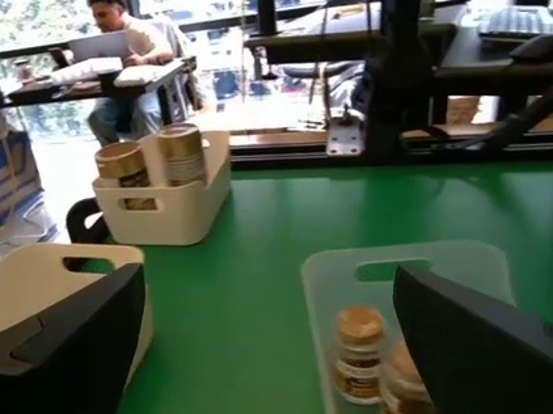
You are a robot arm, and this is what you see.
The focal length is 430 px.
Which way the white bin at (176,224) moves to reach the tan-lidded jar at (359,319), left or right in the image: right.
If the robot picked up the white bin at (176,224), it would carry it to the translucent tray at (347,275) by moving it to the right in the frame.
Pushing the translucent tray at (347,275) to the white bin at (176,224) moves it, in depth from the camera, farther
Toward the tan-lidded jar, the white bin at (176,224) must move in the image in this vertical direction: down.
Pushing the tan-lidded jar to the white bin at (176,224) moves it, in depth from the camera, farther
